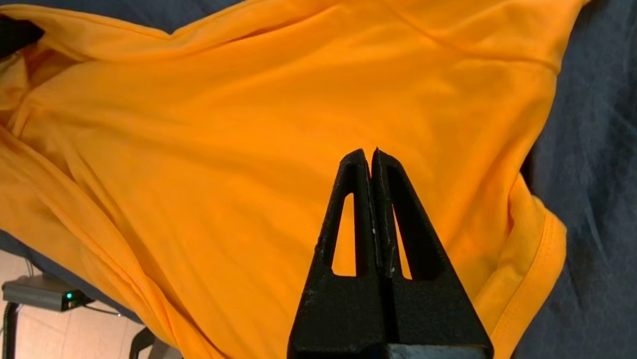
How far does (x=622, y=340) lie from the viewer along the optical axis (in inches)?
7.56

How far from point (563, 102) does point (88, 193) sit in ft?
1.210

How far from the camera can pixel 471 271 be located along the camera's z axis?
222mm

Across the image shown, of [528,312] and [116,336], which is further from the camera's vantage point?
[116,336]

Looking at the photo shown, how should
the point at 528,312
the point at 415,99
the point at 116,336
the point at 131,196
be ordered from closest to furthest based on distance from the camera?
the point at 528,312 < the point at 415,99 < the point at 131,196 < the point at 116,336

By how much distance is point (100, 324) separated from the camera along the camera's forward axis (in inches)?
43.27

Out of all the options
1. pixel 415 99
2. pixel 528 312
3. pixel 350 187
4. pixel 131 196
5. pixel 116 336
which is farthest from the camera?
pixel 116 336

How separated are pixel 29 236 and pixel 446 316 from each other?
408 millimetres

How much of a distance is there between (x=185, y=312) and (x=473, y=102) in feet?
0.881

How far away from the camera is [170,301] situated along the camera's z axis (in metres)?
0.314

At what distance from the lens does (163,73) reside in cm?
31.0

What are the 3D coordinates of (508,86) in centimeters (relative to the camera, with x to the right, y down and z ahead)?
(11.0, -5.4, 21.3)

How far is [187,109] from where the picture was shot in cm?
30.4

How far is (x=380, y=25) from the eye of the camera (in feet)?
0.810

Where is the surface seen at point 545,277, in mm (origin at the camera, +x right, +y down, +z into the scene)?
(115, 50, 185)

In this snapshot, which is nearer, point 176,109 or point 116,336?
point 176,109

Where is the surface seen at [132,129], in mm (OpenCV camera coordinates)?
(-155, -42, 321)

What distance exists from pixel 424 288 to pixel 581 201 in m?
0.179

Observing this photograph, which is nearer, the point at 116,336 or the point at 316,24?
the point at 316,24

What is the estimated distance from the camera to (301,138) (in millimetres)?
271

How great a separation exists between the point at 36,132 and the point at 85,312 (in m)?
0.975

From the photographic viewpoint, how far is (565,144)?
211 millimetres

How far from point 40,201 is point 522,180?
0.394m
